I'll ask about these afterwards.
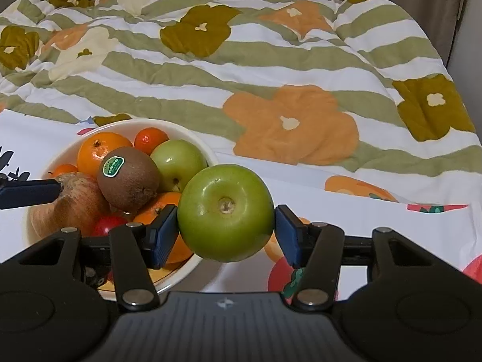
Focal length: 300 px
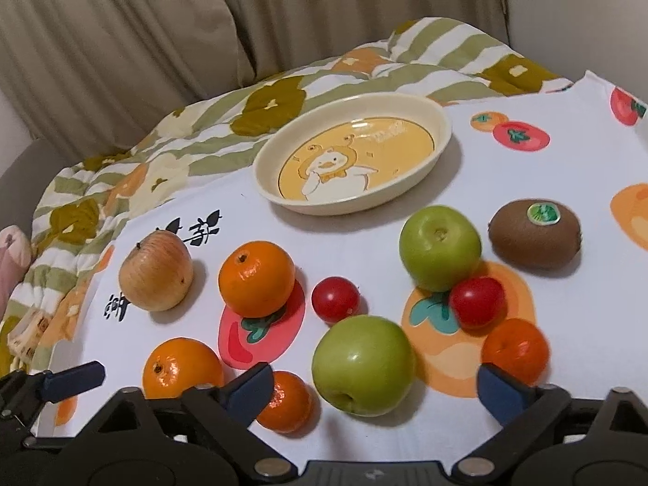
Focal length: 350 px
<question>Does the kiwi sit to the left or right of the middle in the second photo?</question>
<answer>Right</answer>
